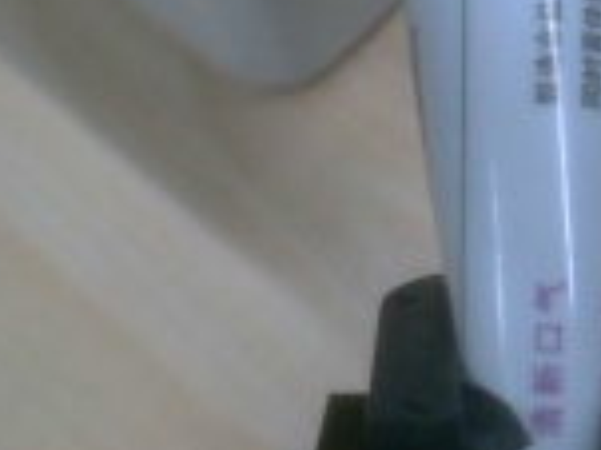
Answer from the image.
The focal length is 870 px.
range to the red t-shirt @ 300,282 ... No red t-shirt in view.
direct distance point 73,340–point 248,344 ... 45 millimeters.
